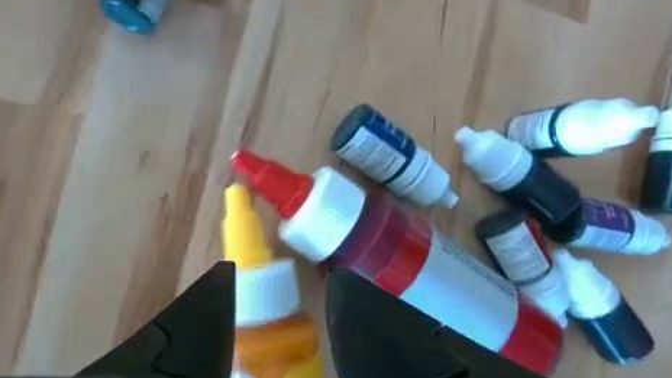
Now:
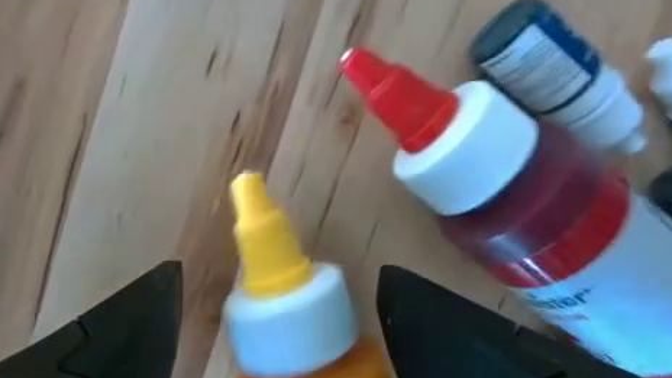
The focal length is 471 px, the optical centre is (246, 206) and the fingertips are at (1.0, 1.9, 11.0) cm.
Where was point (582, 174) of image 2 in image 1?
[394, 225]
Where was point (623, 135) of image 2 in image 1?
[439, 194]
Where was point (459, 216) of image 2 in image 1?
[322, 260]
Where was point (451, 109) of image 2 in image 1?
[308, 187]
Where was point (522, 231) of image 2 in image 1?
[362, 264]
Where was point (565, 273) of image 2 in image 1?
[395, 290]
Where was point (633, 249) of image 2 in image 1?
[435, 274]
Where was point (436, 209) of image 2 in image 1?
[307, 257]
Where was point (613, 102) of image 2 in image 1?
[426, 173]
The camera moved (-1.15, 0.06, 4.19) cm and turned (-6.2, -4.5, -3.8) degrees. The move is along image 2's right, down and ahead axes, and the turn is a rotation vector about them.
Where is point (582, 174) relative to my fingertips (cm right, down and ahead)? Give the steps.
Match in image 1: (394, 225)
Lens distortion: small
Corrected for the turn = (394, 225) rotated by (6.2, 4.5, 3.8) degrees = (436, 185)
Parallax in x = 436 - 582 = -146 px
Pixels from centre = 436 - 246 = 190 px
Depth = (focal length × move right - pixels from centre × move ahead) / parallax = (471 × (-1.15) - 190 × 4.19) / (-146) = (-541.65 - 796.1) / (-146) = -1337.75 / (-146) = 9.2 cm
Right of the camera ≈ 6.7 cm
Down from the camera ≈ -0.6 cm
From the fingertips = (right, down, depth) - fingertips = (6.7, -0.6, 9.2) - (1.0, 1.9, 11.0) = (5.7, -2.5, -1.8) cm
If I closed now, would that point be between the fingertips? no
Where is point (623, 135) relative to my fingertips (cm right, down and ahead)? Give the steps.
Match in image 1: (439, 194)
Lens distortion: small
Corrected for the turn = (439, 194) rotated by (6.2, 4.5, 3.8) degrees = (487, 156)
Parallax in x = 487 - 623 = -136 px
Pixels from centre = 487 - 246 = 241 px
Depth = (focal length × move right - pixels from centre × move ahead) / parallax = (471 × (-1.15) - 241 × 4.19) / (-136) = (-541.65 - 1009.79) / (-136) = -1551.44 / (-136) = 11.4 cm
Right of the camera ≈ 9.3 cm
Down from the camera ≈ -1.8 cm
From the fingertips = (right, down, depth) - fingertips = (9.3, -1.8, 11.4) - (1.0, 1.9, 11.0) = (8.3, -3.7, 0.4) cm
If I closed now, would that point be between the fingertips? no
